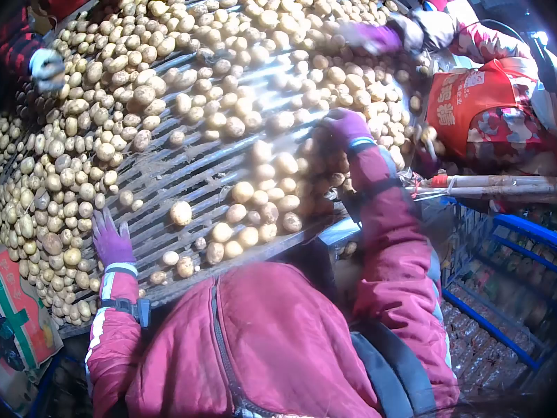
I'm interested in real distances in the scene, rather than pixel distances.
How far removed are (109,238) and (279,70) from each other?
22.42 inches

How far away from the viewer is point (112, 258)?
378 mm

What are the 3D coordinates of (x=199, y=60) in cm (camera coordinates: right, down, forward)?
(-17.7, -34.2, 38.2)

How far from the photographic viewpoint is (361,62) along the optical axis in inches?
18.82

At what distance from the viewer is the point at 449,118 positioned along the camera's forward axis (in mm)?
431

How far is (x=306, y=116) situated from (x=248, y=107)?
0.459 ft

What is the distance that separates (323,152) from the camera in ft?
1.615

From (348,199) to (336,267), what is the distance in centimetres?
26.2

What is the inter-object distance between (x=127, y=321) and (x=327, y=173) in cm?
56.1

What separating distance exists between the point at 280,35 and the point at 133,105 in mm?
391

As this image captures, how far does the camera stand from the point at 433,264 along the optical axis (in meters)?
0.258

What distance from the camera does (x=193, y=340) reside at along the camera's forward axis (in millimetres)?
186

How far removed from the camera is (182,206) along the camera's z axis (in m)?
0.437

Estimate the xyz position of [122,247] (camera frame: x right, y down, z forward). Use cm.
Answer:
(-36.4, 8.9, 39.9)

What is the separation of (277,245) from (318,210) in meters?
0.134

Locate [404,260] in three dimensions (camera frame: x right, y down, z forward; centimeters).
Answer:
(18.0, 7.2, 26.0)

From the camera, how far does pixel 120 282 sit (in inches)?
13.58

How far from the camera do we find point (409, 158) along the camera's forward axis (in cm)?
55.8
